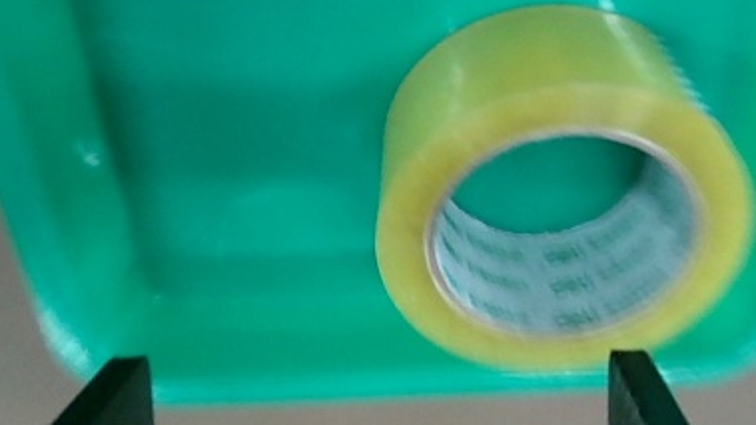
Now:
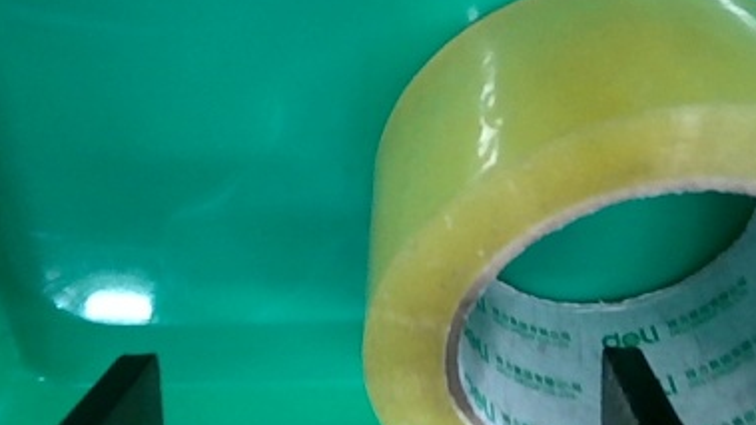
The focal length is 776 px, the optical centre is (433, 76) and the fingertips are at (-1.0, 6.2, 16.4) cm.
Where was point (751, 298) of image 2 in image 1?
[643, 220]
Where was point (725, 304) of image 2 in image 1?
[626, 226]
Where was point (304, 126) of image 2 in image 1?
[337, 111]
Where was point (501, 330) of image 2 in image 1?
[471, 247]
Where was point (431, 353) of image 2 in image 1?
[417, 244]
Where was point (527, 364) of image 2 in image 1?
[489, 268]
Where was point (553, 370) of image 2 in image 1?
[508, 273]
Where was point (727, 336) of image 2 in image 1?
[626, 247]
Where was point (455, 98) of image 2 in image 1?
[428, 86]
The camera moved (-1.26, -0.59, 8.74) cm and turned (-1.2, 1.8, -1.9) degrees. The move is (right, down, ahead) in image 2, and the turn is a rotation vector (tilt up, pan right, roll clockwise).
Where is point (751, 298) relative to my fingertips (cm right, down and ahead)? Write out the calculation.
Match in image 1: (643, 220)
Lens distortion: small
With the camera's turn undone = (643, 220) rotated by (1.2, -1.8, 1.9) degrees = (612, 209)
Disparity in x = 612 - 751 = -139 px
Pixels from centre = 612 - 433 = 179 px
Depth = (focal length · move right - pixels from centre · move ahead) / disparity = (776 · (-1.26) - 179 · 8.74) / (-139) = (-977.76 - 1564.46) / (-139) = -2542.22 / (-139) = 18.3 cm
Right of the camera = (x - centre x) · depth / focal length = (751 - 433) · 18.3 / 776 = 7.5 cm
Down from the camera = (y - centre y) · depth / focal length = (298 - 76) · 18.3 / 776 = 5.2 cm
Offset = (right, down, depth) - fingertips = (7.5, 5.2, 18.3) - (-1.0, 6.2, 16.4) = (8.5, -1.0, 1.9) cm
Between the fingers? no
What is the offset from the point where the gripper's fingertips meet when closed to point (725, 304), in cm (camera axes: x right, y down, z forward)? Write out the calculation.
Match in image 1: (626, 226)
Lens distortion: small
With the camera's turn undone = (626, 226) rotated by (1.2, -1.8, 1.9) degrees = (595, 214)
Disparity in x = 595 - 725 = -130 px
Pixels from centre = 595 - 433 = 162 px
Depth = (focal length · move right - pixels from centre · move ahead) / disparity = (776 · (-1.26) - 162 · 8.74) / (-130) = (-977.76 - 1415.88) / (-130) = -2393.64 / (-130) = 18.4 cm
Right of the camera = (x - centre x) · depth / focal length = (725 - 433) · 18.4 / 776 = 6.9 cm
Down from the camera = (y - centre y) · depth / focal length = (304 - 76) · 18.4 / 776 = 5.4 cm
Offset = (right, down, depth) - fingertips = (6.9, 5.4, 18.4) - (-1.0, 6.2, 16.4) = (7.9, -0.8, 2.0) cm
Between the fingers? no
